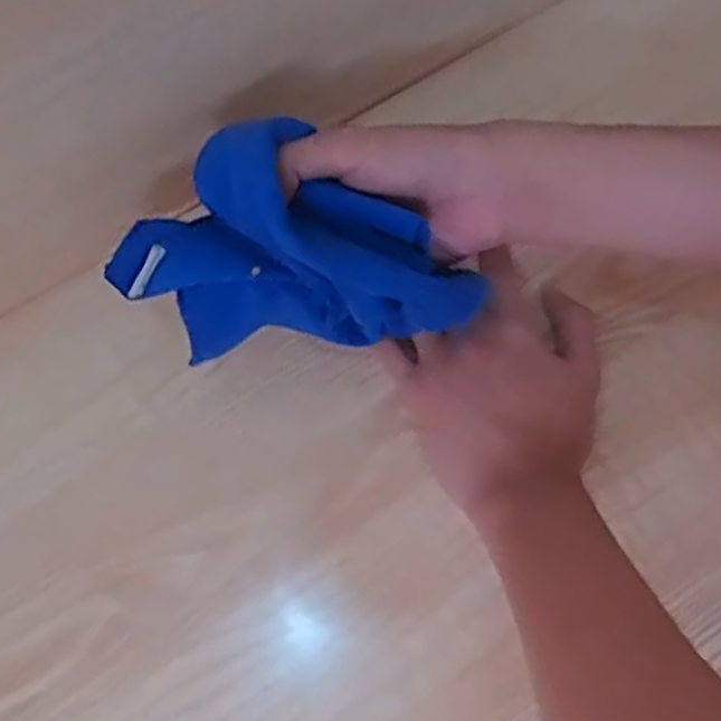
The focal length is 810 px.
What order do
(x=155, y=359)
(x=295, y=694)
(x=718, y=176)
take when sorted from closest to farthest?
(x=718, y=176), (x=295, y=694), (x=155, y=359)

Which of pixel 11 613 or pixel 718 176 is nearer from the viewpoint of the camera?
pixel 718 176

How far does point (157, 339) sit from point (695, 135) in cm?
28.2

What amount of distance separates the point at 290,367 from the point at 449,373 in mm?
86

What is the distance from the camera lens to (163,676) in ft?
1.303

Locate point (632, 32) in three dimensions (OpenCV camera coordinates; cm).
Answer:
(16.7, -20.1, 50.2)

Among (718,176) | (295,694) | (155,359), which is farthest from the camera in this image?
(155,359)

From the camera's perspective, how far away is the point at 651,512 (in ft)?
1.387

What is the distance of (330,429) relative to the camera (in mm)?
429

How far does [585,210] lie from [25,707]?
1.156ft

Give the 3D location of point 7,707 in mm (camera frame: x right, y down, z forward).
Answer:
(-170, 167, 390)

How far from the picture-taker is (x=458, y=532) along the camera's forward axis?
1.372 ft

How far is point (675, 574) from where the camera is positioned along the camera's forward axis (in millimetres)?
411

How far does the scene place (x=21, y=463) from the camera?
0.423 metres

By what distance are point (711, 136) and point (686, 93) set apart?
0.575 ft

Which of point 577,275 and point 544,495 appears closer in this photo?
point 544,495

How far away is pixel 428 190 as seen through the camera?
36.1 cm

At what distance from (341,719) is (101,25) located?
12.76 inches

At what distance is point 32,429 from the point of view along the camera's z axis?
1.403 feet

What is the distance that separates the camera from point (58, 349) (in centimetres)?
43.7

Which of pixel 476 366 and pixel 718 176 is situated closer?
pixel 718 176

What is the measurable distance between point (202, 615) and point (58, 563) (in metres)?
0.078

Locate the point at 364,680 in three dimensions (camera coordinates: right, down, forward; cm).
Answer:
(0.2, 15.7, 39.7)
